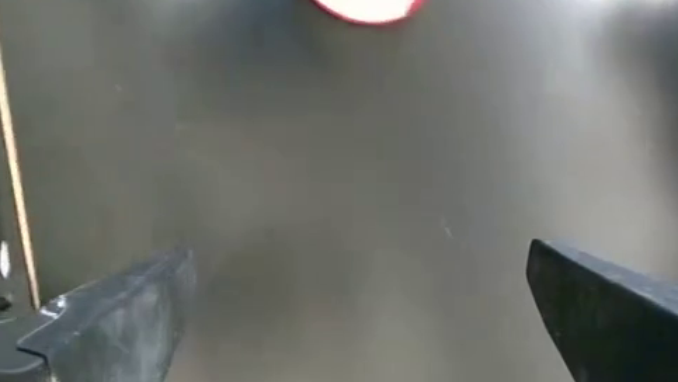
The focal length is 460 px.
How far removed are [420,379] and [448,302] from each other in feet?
0.146

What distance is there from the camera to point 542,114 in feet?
0.922

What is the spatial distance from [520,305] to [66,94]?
0.910 feet

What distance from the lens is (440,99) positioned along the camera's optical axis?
269 millimetres

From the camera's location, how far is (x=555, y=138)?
282 mm

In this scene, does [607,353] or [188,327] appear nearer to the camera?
[607,353]

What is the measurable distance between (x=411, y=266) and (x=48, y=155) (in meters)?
0.201

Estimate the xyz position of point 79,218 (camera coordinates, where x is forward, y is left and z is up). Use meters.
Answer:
(0.227, 0.131, -0.014)

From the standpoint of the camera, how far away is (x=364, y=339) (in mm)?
247

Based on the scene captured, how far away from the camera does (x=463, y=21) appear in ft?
0.909

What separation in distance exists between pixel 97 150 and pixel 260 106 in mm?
88

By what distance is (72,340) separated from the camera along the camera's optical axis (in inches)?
2.45

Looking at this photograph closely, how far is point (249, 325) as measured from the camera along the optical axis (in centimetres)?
23.8

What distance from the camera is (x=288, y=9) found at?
0.849 feet

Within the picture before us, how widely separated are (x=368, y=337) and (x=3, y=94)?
0.753 ft

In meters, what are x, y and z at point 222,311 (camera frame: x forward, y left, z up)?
(0.236, 0.061, -0.063)

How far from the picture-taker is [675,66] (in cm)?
30.5

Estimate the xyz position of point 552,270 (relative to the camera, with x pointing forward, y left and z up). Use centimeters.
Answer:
(9.8, -4.6, -1.7)

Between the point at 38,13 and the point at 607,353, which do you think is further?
the point at 38,13

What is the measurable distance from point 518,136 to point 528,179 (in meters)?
0.026

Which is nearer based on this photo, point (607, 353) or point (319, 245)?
point (607, 353)
